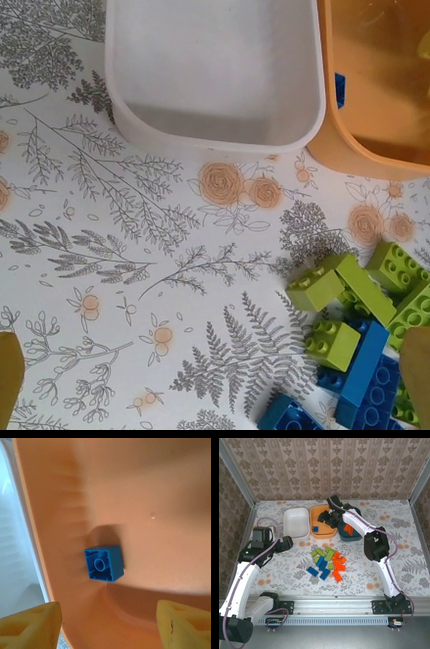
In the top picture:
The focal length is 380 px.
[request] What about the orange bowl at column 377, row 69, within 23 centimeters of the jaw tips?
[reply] no
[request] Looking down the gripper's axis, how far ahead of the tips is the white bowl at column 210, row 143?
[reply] 0.176 meters
